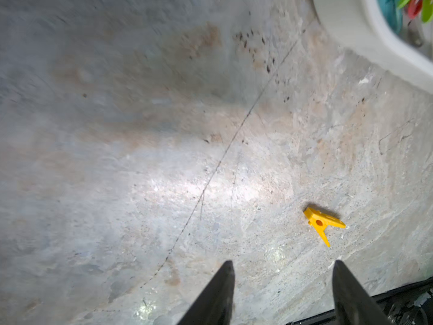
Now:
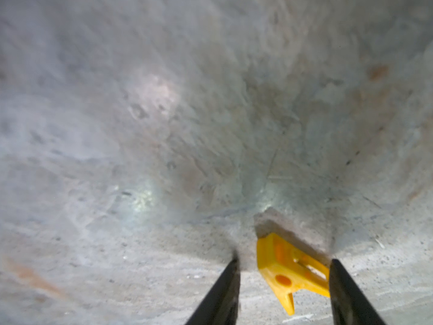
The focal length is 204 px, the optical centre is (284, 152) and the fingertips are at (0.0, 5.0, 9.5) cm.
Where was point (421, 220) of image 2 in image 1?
[360, 178]
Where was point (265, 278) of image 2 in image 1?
[311, 225]
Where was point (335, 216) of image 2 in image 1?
[327, 190]
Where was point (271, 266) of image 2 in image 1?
[312, 216]
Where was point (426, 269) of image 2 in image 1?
[379, 201]
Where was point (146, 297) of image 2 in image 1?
[264, 268]
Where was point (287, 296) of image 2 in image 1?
[323, 233]
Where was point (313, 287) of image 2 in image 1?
[332, 223]
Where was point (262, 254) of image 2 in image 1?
[307, 215]
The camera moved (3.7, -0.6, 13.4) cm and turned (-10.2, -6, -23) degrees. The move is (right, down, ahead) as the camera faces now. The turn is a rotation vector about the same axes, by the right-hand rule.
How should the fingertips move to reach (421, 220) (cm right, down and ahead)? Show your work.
In image 1: (360, 178)
Lens distortion: small
With the camera's turn undone = (360, 178) rotated by (10.2, 6, 23) degrees = (373, 175)
Parallax in x = 373 - 421 = -48 px
Pixels from centre = 373 - 284 = 89 px
Depth = (focal length × move right - pixels from centre × move ahead) / parallax = (204 × 3.7 - 89 × 13.4) / (-48) = (754.8 - 1192.6) / (-48) = -437.8 / (-48) = 9.1 cm
Right of the camera ≈ 6.2 cm
Down from the camera ≈ 2.8 cm
Offset = (right, down, depth) - fingertips = (6.2, 2.8, 9.1) - (0.0, 5.0, 9.5) = (6.2, -2.2, -0.4) cm
Is that point where the fingertips would close? no
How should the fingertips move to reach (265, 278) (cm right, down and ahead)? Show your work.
In image 1: (311, 225)
Lens distortion: small
With the camera's turn undone = (311, 225) rotated by (10.2, 6, 23) degrees = (308, 196)
Parallax in y = 196 - 278 = -82 px
Pixels from centre = 196 - 152 = 44 px
Depth = (focal length × move down - pixels from centre × move ahead) / parallax = (204 × (-0.6) - 44 × 13.4) / (-82) = (-122.4 - 589.6) / (-82) = -712 / (-82) = 8.7 cm
Right of the camera ≈ -0.8 cm
Down from the camera ≈ 5.0 cm
Offset = (right, down, depth) - fingertips = (-0.8, 5.0, 8.7) - (0.0, 5.0, 9.5) = (-0.8, 0.0, -0.8) cm
Is that point where the fingertips would close? yes
